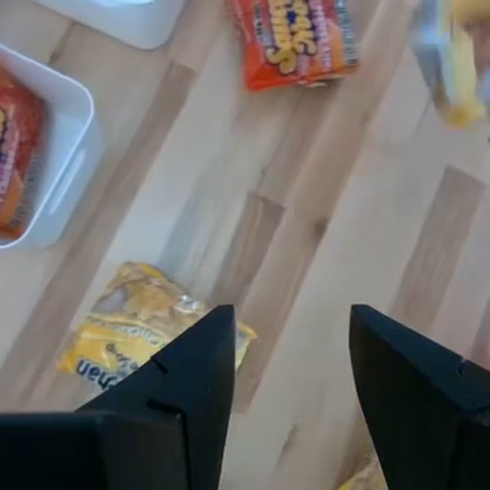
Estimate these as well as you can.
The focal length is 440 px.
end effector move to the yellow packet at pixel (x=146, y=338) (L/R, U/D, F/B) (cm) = left 9.7, down 13.5 and forward 21.6
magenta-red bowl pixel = not in frame
